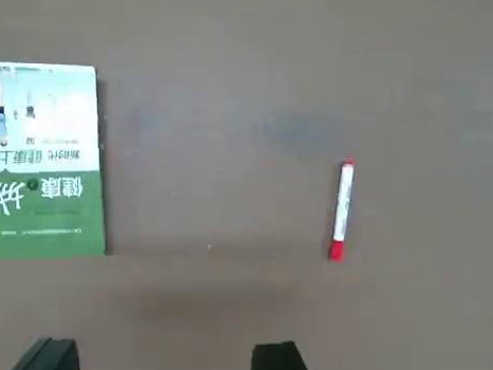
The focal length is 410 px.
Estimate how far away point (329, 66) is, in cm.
56.3
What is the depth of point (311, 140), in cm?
57.5
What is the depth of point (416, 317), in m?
0.614
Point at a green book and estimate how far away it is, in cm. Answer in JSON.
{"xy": [27, 114], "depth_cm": 53.1}
